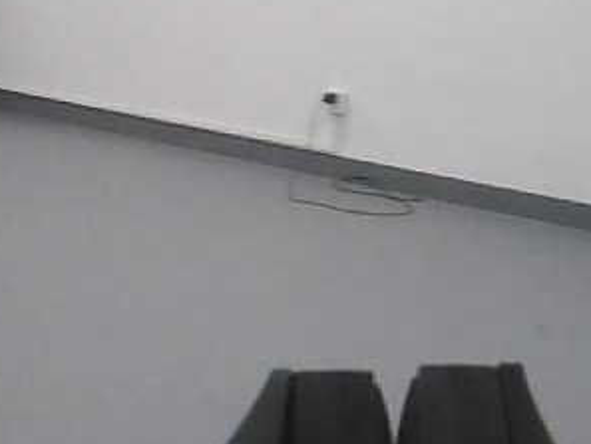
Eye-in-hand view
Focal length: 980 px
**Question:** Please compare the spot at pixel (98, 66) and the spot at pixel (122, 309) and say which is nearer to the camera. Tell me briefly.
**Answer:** Should be the spot at pixel (122, 309).

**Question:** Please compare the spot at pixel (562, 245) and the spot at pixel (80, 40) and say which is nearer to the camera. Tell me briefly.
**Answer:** Should be the spot at pixel (562, 245).

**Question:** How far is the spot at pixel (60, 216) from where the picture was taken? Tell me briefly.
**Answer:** About 10.9 feet from the camera.

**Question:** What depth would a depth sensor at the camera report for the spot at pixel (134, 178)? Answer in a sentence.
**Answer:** It's 12.4 feet away.

